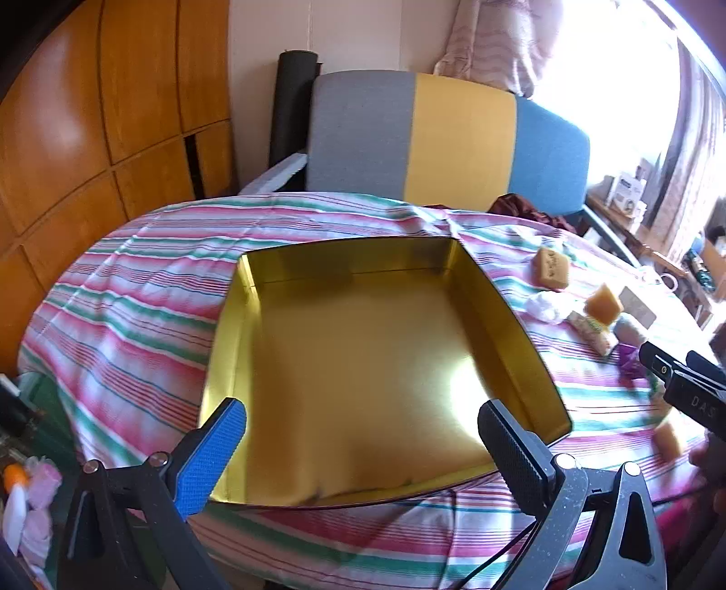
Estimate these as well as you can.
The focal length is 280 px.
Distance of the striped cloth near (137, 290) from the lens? Close to 33.1 cm.
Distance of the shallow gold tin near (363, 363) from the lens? Close to 26.5 cm.
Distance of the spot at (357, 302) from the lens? Close to 32.3 cm.
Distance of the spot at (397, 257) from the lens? Close to 35.0 cm.
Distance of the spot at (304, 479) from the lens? Close to 18.5 cm.
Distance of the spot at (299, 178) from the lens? Close to 95.8 cm.
